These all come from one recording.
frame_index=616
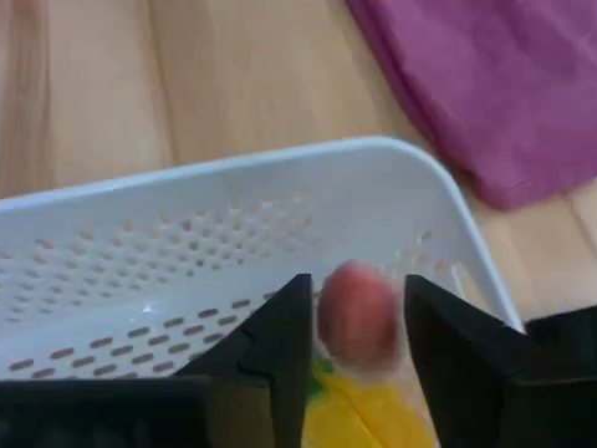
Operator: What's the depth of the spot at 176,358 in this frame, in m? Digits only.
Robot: 0.173
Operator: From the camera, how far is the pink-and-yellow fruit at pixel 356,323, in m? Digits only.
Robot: 0.103
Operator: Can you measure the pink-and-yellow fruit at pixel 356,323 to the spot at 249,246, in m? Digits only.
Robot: 0.074
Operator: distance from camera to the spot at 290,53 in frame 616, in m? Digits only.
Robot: 0.244
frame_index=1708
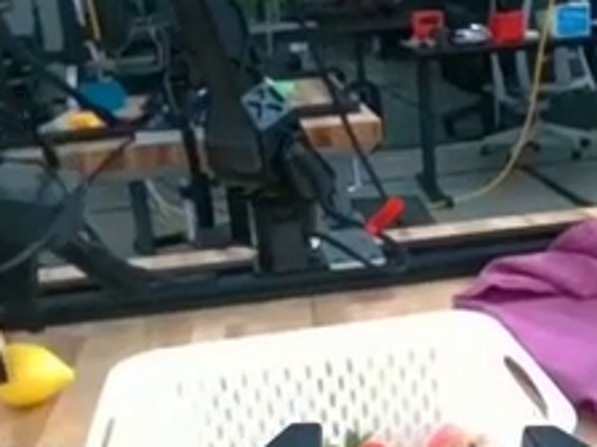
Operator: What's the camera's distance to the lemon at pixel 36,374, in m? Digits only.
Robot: 0.596
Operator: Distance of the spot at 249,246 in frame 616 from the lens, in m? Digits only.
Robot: 0.166
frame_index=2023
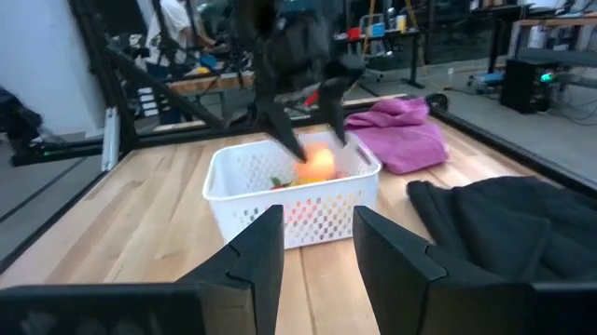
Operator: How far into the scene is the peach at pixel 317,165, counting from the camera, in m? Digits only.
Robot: 0.393
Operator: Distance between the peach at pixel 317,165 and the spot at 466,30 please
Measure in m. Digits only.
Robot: 4.702
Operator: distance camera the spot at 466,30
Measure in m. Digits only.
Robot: 4.072
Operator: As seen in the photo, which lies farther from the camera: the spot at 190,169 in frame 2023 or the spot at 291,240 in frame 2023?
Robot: spot at 190,169 in frame 2023
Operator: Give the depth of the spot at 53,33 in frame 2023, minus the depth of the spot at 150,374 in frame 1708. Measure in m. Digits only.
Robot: 2.724
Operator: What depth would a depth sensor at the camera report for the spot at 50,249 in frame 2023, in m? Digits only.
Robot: 0.402
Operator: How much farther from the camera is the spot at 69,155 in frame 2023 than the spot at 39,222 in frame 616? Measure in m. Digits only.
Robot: 0.623
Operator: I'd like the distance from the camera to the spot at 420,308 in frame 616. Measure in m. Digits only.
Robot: 0.094
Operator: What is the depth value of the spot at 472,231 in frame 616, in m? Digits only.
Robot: 0.120
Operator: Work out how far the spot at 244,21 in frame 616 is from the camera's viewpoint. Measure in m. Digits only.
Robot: 0.250
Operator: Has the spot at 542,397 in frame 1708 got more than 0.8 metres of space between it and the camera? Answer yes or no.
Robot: No.
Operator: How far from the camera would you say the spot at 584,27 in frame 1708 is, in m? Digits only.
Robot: 3.618
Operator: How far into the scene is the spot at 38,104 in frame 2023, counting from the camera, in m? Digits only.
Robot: 3.326
